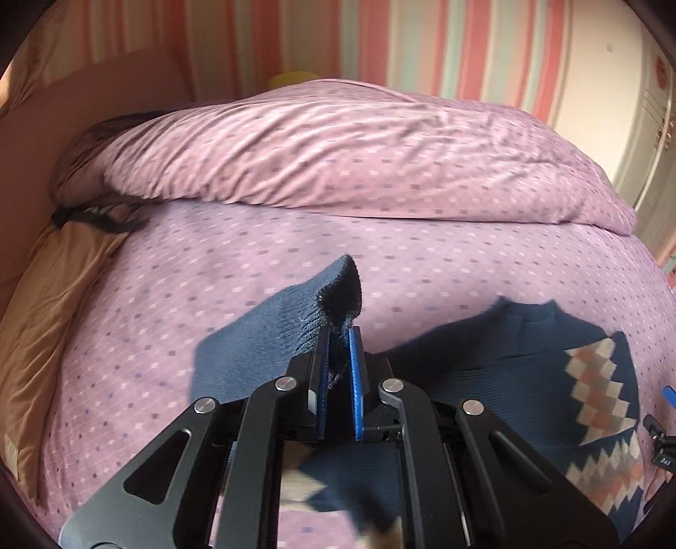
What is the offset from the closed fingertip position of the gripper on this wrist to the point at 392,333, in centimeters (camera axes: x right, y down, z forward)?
(7.3, 4.9, 20.6)

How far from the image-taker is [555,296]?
1.186ft

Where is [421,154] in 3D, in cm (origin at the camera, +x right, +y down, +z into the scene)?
(16.4, -22.8, 46.0)

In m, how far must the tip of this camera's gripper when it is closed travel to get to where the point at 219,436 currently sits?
0.083

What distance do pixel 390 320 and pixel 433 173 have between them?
0.959ft

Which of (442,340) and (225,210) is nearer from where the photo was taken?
(442,340)

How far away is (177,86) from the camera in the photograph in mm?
917

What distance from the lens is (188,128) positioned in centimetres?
44.7

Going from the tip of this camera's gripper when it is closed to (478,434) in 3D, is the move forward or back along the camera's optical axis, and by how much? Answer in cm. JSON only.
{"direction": "back", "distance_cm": 8.2}

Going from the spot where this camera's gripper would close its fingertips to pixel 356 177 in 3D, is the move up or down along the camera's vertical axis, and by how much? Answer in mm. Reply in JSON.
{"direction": "up", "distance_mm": 201}

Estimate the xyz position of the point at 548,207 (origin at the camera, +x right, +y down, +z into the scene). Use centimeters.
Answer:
(50.9, -15.3, 46.7)

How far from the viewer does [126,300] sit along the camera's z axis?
0.358m

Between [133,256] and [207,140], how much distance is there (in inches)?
11.38

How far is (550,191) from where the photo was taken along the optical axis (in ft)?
1.498

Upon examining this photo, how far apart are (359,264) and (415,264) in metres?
0.093

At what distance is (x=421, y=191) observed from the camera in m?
0.451

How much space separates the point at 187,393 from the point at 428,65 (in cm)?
150.6

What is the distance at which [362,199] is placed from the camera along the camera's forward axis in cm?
46.4

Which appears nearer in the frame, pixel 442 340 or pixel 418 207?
pixel 442 340

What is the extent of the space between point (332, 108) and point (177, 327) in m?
0.507

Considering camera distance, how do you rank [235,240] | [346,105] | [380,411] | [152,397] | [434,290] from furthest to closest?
[346,105] > [235,240] > [434,290] > [152,397] > [380,411]

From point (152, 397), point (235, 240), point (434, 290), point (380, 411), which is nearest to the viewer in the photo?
point (380, 411)

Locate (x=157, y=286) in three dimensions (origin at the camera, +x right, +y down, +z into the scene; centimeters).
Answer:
(-31.8, 2.7, 38.1)

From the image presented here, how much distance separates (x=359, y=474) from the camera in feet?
0.677

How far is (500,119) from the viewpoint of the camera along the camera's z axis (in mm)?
575

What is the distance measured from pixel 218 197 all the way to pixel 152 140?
0.806ft
